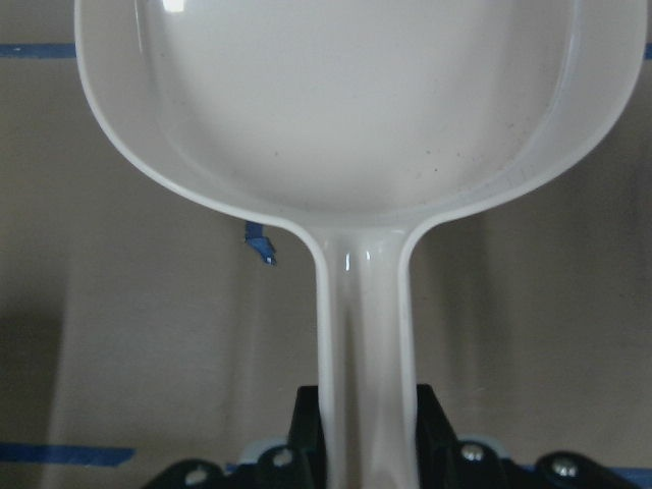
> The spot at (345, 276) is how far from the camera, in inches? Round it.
6 in.
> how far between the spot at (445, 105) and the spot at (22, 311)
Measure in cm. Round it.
Straight line: 27 cm.
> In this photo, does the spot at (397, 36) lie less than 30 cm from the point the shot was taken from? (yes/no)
yes
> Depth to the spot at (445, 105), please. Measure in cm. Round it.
Close to 21 cm.
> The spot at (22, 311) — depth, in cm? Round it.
Depth: 29 cm.
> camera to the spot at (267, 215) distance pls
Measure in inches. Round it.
Around 6 in.
